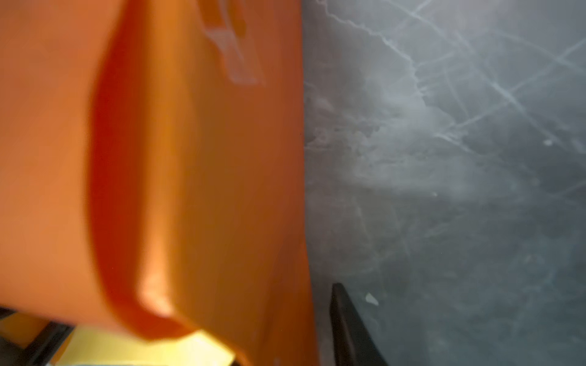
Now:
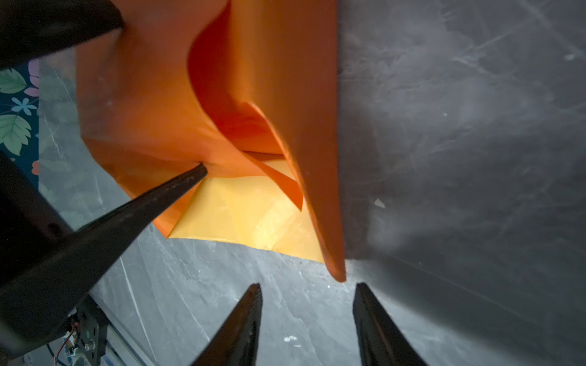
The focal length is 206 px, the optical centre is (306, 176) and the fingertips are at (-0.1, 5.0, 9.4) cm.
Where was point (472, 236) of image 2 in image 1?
[483, 337]
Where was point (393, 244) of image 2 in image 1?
[393, 351]
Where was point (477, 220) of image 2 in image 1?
[486, 317]
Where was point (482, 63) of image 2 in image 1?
[466, 142]
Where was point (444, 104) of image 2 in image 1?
[432, 182]
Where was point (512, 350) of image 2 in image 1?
out of view
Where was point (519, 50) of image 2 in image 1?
[500, 131]
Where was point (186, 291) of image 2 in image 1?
out of view
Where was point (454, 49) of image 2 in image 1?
[435, 125]
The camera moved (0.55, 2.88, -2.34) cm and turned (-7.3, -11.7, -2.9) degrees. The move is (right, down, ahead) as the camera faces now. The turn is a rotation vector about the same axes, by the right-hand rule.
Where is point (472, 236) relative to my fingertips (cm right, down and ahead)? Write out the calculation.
Same point in image 1: (483, 337)
Lens distortion: small
With the camera's turn undone = (483, 337) rotated by (7.3, 11.7, 2.9) degrees = (538, 337)
Disparity in y = 337 - 236 = 101 px
Pixels from centre = 337 - 176 = 161 px
Depth = (focal length × move down - pixels from centre × move ahead) / disparity = (206 × 2.88 - 161 × (-2.34)) / 101 = (593.28 - (-376.74)) / 101 = 970.02 / 101 = 9.6 cm
Right of the camera ≈ 7.8 cm
Down from the camera ≈ 2.6 cm
From the fingertips = (right, down, depth) - fingertips = (7.8, 2.6, 9.6) - (-0.1, 5.0, 9.4) = (7.9, -2.4, 0.2) cm
Would closing now pinch that exact spot? no
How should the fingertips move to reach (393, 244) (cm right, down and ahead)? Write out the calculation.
Same point in image 1: (393, 351)
Lens distortion: small
With the camera's turn undone = (393, 351) rotated by (7.3, 11.7, 2.9) degrees = (427, 330)
Disparity in y = 330 - 244 = 86 px
Pixels from centre = 330 - 176 = 154 px
Depth = (focal length × move down - pixels from centre × move ahead) / disparity = (206 × 2.88 - 154 × (-2.34)) / 86 = (593.28 - (-360.36)) / 86 = 953.64 / 86 = 11.1 cm
Right of the camera ≈ 4.7 cm
Down from the camera ≈ 3.4 cm
From the fingertips = (right, down, depth) - fingertips = (4.7, 3.4, 11.1) - (-0.1, 5.0, 9.4) = (4.8, -1.6, 1.7) cm
Would closing now pinch that exact spot? no
